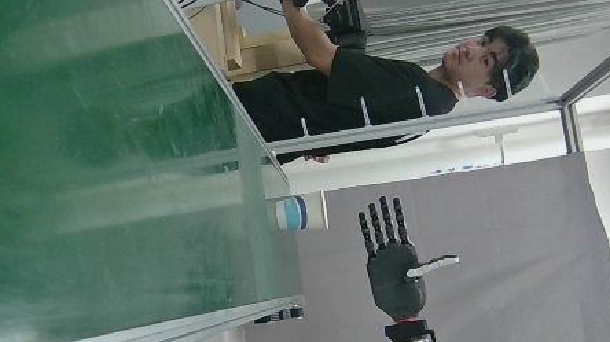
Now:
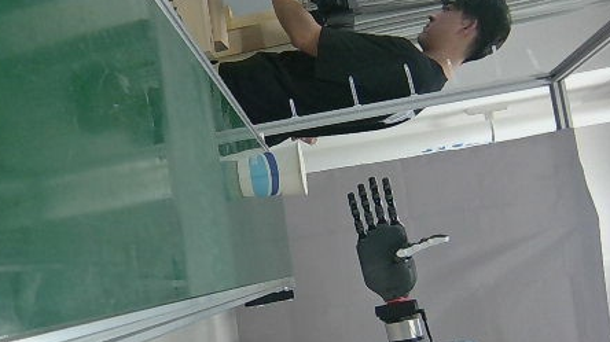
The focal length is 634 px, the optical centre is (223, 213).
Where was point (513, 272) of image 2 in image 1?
[522, 295]
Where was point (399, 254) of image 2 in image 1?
[409, 274]
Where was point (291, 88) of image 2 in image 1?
[304, 109]
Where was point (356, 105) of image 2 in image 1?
[367, 125]
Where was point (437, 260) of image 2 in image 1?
[447, 280]
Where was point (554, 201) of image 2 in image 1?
[564, 224]
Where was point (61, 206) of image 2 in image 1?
[95, 221]
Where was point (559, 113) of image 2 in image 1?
[570, 137]
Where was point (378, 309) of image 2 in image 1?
[388, 329]
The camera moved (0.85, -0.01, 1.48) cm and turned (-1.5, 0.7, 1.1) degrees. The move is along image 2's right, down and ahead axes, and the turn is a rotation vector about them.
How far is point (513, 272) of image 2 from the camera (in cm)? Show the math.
Same point in image 1: (522, 295)
Lens distortion: small
Corrected for the turn = (522, 295) rotated by (1.5, -0.7, -1.1) degrees = (513, 272)
Disparity in x = 513 - 513 = 0 px, too small to triangulate
Depth by eye ≈ 157.0 cm
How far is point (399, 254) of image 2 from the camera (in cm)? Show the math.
Same point in image 1: (409, 274)
Lens distortion: small
Corrected for the turn = (409, 274) rotated by (1.5, -0.7, -1.1) degrees = (401, 254)
Disparity in x = 401 - 399 = 2 px, too small to triangulate
Depth by eye ≈ 130.8 cm
